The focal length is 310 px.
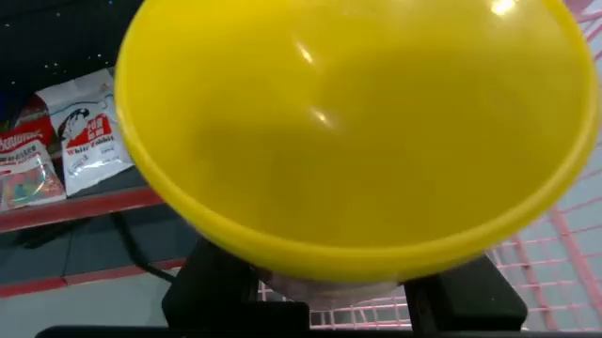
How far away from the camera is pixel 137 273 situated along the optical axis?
3.079 feet

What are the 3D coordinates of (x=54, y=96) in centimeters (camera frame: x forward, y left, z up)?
(60.2, 47.8, 14.5)

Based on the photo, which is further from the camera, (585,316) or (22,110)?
(22,110)

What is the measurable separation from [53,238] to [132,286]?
300 mm

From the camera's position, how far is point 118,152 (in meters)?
0.573

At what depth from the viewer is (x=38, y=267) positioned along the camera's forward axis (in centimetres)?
96.0

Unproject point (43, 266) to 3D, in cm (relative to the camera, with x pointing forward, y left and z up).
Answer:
(95.9, 79.0, -29.5)

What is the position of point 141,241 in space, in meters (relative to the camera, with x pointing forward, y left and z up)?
(0.934, 0.476, -0.215)

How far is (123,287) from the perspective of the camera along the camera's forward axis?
95.1 cm

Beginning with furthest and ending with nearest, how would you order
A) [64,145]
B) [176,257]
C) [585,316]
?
[176,257] → [64,145] → [585,316]

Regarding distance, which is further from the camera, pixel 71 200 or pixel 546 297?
pixel 71 200

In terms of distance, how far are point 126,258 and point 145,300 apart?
139 millimetres

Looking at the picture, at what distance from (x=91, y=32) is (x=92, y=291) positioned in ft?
2.544

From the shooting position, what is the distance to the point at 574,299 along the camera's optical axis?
0.362 m

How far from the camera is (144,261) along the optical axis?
927 millimetres

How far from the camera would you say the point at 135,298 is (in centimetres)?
93.8

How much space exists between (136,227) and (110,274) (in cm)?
16.2

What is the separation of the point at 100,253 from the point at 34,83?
1.702 feet

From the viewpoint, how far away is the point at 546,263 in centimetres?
37.9

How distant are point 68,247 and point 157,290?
1.031 feet

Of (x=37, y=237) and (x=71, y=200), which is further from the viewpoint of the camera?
(x=37, y=237)

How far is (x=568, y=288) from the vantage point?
14.45 inches

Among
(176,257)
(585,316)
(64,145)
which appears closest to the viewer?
(585,316)
